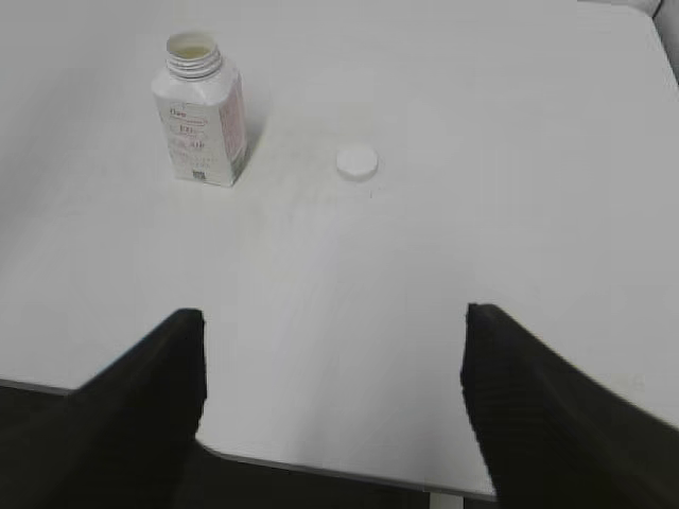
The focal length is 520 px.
| lateral and vertical TCP move to the bottle at 198,89 | 0.09 m left / 0.01 m up |
| camera depth of the bottle at 198,89 | 0.37 m |
